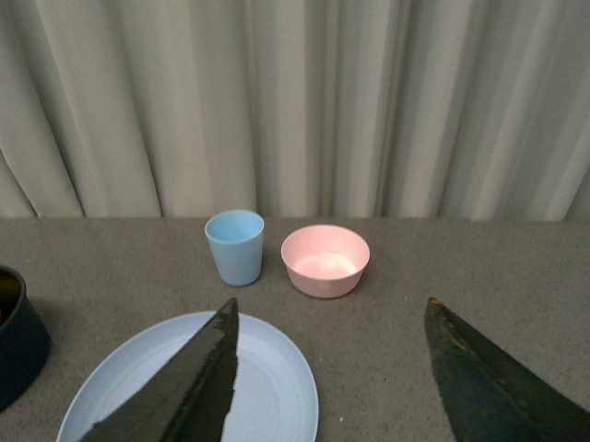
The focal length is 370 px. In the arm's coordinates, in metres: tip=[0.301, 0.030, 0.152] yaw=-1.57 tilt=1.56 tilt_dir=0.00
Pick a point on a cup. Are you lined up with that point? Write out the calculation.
Cup: pixel (235, 247)
Where the gripper would land if lowered vertically: below the image
Gap right in the image ≈ -0.090 m
Gap up in the image ≈ 0.303 m
Image right, in the arm's axes = (cos(yaw), sin(yaw)) = (cos(-1.57), sin(-1.57)) = (0.001, -1.000)
Image up, in the arm's axes = (-sin(yaw), cos(yaw)) = (1.000, 0.001)
Move = gap right · image right + gap up · image up = -0.090 · (0.001, -1.000) + 0.303 · (1.000, 0.001) = (0.303, 0.090) m
New position = tip + move = (0.301, 0.030) + (0.303, 0.090) = (0.604, 0.120) m
Distance to move = √(0.303² + 0.090²) = 0.316 m
Lined up (within 0.02 m)? 0.316 ≥ 0.02, so no
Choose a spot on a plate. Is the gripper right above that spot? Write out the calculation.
Plate: pixel (267, 387)
Where the gripper would land if lowered vertically: below the image
Gap right in the image ≈ -0.044 m
Gap up in the image ≈ 0.157 m
Image right, in the arm's axes = (cos(yaw), sin(yaw)) = (cos(-1.57), sin(-1.57)) = (0.001, -1.000)
Image up, in the arm's axes = (-sin(yaw), cos(yaw)) = (1.000, 0.001)
Move = gap right · image right + gap up · image up = -0.044 · (0.001, -1.000) + 0.157 · (1.000, 0.001) = (0.157, 0.044) m
New position = tip + move = (0.301, 0.030) + (0.157, 0.044) = (0.458, 0.074) m
Distance to move = √(0.157² + 0.044²) = 0.163 m
Lined up (within 0.02 m)? 0.163 ≥ 0.02, so no
